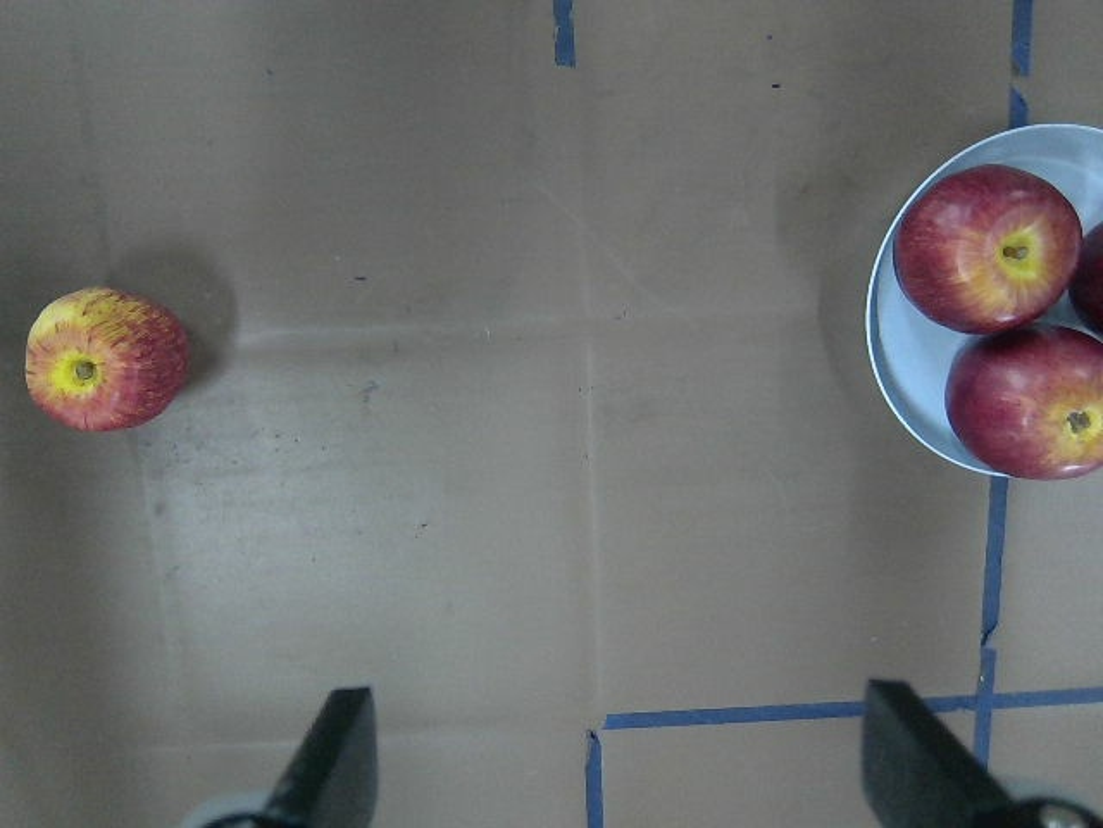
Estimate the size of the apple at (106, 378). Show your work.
Real size ≈ 6.8 cm
Opposite edges: (106, 288), (106, 428)
Size in the image = 428 − 288 = 140 px
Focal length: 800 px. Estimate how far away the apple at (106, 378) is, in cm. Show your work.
Distance = focal length × real size ÷ size in the image = 800 × 6.8 ÷ 140 = 38.9 cm
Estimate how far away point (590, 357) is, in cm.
43.9
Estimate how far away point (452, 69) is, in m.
0.411
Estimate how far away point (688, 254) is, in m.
0.429
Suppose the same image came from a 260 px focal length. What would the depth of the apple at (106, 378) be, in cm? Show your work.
Distance = focal length × real size ÷ size in the image = 260 × 6.8 ÷ 140 = 12.6 cm
